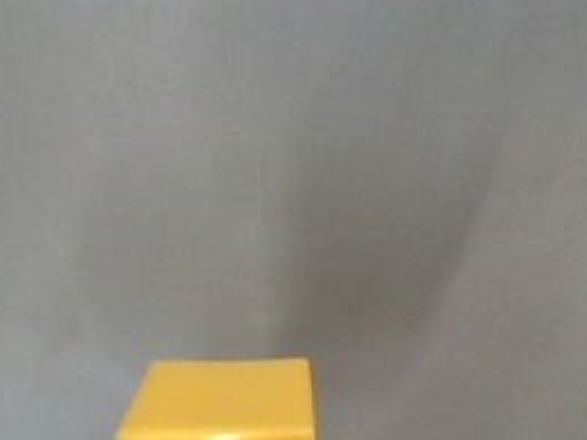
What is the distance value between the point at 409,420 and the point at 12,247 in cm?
11.5

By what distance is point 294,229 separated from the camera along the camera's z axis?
226mm

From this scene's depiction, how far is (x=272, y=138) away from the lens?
0.731 feet

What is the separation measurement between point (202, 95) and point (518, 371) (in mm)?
111

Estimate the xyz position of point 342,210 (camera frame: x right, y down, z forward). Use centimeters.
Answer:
(1.2, -0.2, 22.6)

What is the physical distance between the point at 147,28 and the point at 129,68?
0.036 feet

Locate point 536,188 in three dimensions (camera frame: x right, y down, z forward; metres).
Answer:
(0.063, -0.008, 0.227)

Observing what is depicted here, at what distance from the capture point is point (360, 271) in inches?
9.00

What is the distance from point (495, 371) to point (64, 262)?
0.12m

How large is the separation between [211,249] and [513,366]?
0.284 feet

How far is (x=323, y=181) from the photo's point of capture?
0.23 metres

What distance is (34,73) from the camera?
0.716 feet

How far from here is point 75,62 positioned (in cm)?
21.8

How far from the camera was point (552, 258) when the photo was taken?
0.23 m

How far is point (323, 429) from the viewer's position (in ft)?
0.77

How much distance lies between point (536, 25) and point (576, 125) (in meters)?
0.03

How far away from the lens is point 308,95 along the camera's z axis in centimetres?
22.1

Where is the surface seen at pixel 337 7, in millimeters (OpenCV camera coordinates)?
(11, -53, 218)
